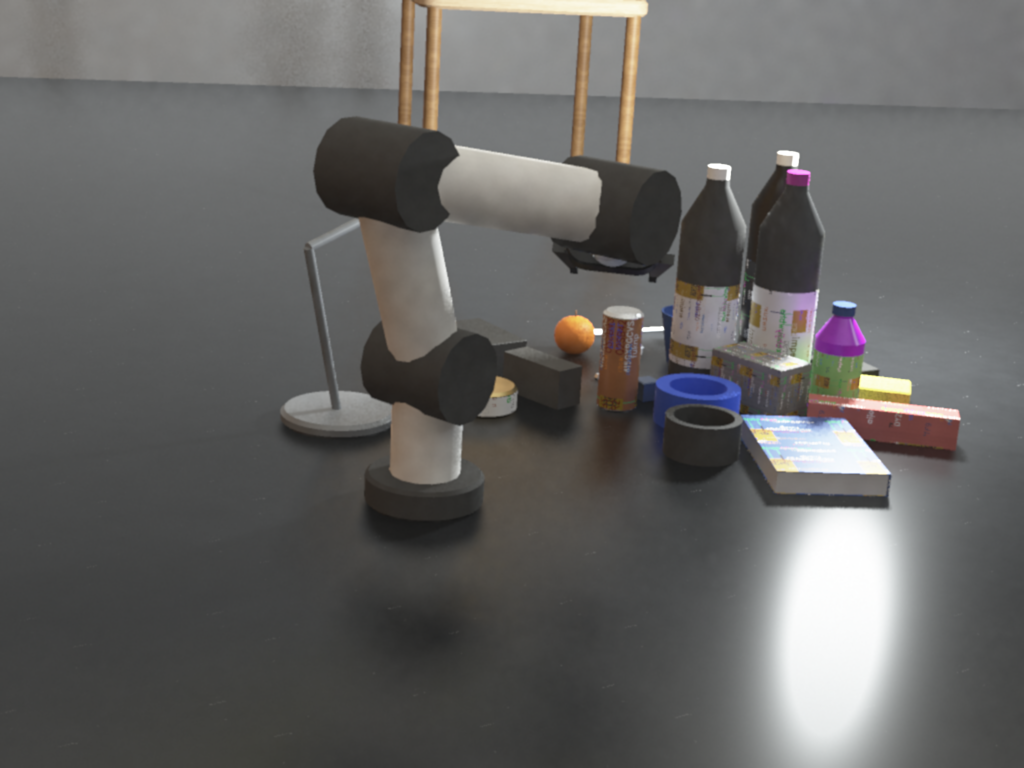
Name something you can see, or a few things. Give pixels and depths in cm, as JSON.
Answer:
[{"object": "bottle", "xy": [707, 276], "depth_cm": 210.9}]

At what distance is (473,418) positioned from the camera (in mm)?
1687

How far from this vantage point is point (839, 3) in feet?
17.273

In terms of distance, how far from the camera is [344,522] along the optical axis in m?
1.671

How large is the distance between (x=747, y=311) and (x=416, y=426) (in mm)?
781

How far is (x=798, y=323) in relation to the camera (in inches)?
83.46

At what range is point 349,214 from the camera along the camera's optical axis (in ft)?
5.184

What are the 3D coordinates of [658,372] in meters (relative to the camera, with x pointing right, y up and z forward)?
(0.211, 0.017, 2.255)

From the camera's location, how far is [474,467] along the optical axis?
1751mm

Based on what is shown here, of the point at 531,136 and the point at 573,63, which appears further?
the point at 573,63

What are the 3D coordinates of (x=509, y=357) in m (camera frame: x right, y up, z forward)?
(-0.003, 0.036, 2.120)

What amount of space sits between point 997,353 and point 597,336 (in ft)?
2.064

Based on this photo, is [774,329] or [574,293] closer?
[774,329]

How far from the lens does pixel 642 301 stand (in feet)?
8.660

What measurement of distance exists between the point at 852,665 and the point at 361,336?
111.5cm

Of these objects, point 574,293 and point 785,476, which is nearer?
point 785,476

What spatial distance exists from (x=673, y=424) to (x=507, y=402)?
0.234 meters

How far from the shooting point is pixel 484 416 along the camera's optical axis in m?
2.012
